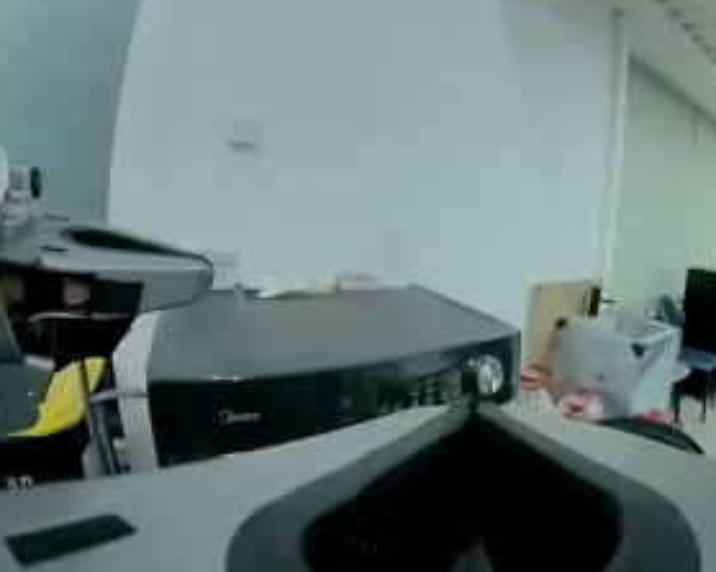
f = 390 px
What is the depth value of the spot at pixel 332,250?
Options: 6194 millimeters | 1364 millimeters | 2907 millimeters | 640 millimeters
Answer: 1364 millimeters
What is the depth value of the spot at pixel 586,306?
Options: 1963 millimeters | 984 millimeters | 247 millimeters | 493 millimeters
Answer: 1963 millimeters
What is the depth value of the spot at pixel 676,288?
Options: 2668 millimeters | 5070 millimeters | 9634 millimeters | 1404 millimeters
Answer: 2668 millimeters
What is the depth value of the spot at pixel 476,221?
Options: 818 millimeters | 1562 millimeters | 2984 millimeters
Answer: 1562 millimeters
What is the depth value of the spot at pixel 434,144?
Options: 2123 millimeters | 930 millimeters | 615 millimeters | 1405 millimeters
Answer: 1405 millimeters
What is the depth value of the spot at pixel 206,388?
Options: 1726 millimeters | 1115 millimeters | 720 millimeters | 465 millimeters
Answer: 465 millimeters
